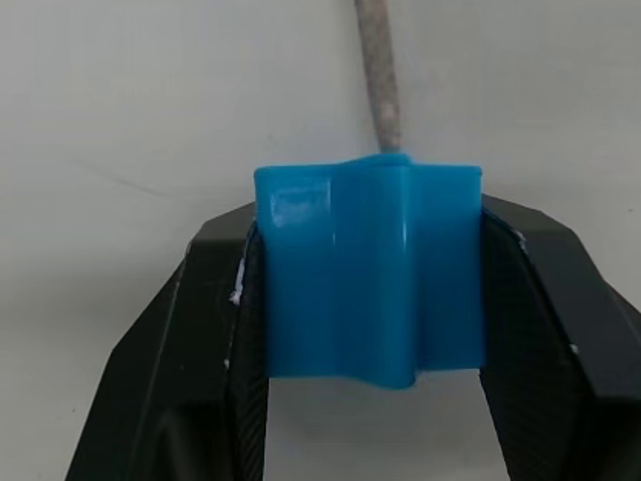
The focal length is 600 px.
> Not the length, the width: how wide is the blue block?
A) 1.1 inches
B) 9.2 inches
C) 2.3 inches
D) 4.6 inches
A) 1.1 inches
